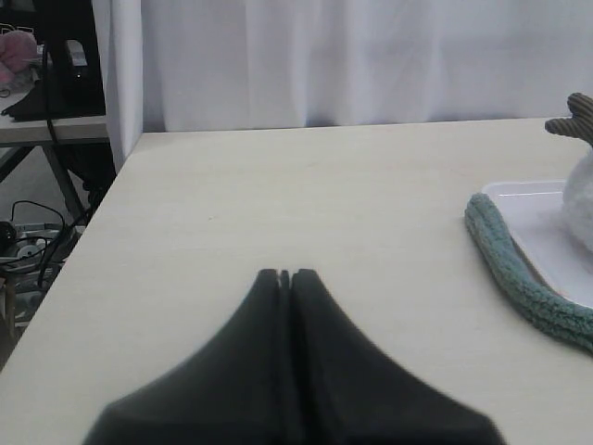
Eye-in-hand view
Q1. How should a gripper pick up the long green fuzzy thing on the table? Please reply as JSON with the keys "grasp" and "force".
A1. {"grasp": "close the fingers across its narrow width, near the middle of its length", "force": "gentle, since it looks soft"}

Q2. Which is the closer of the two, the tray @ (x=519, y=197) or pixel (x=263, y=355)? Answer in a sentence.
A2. The nearer one is pixel (x=263, y=355).

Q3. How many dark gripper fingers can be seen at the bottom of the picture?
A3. There are two dark gripper fingers.

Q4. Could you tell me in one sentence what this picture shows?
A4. A gripper reaches over a mostly empty pale tabletop with a few soft-looking items and a white tray at the right edge, a white curtain behind, and some cables and clutter at the left.

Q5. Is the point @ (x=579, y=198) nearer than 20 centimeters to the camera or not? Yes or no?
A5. No.

